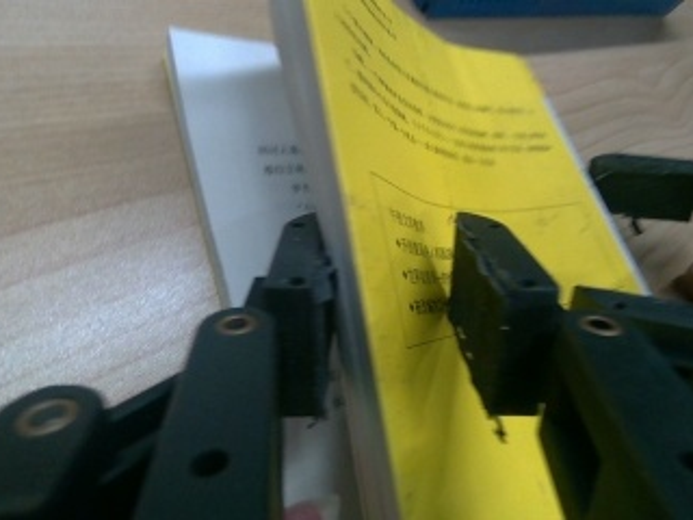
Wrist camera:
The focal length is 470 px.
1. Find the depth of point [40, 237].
around 108 millimeters
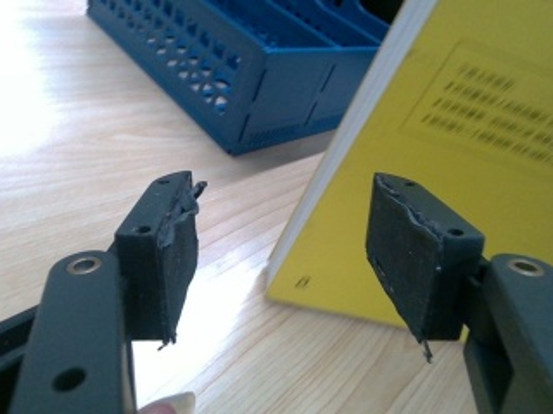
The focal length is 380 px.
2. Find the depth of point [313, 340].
around 206 millimeters
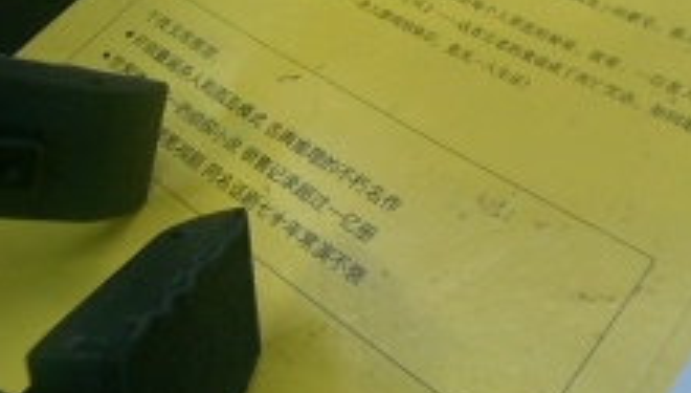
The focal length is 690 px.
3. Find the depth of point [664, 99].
around 106 millimeters
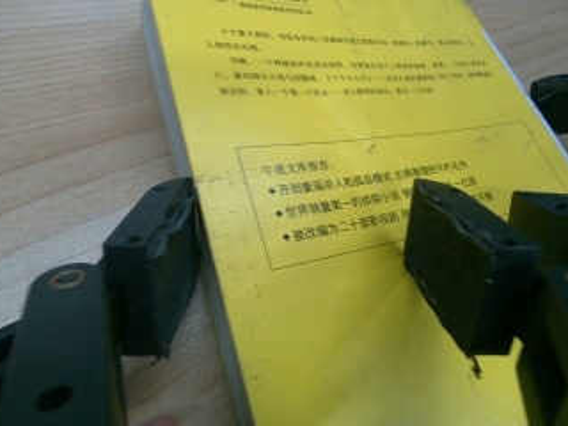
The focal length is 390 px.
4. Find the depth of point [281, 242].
around 86 millimeters
